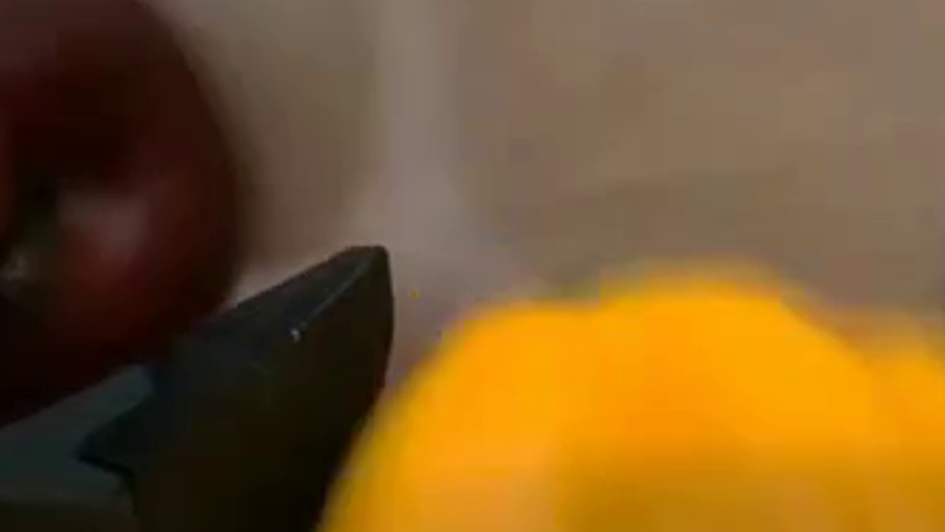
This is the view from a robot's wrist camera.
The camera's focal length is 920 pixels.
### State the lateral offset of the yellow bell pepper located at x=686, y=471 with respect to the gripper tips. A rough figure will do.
4 millimeters left.

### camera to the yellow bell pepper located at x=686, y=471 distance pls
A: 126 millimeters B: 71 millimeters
B

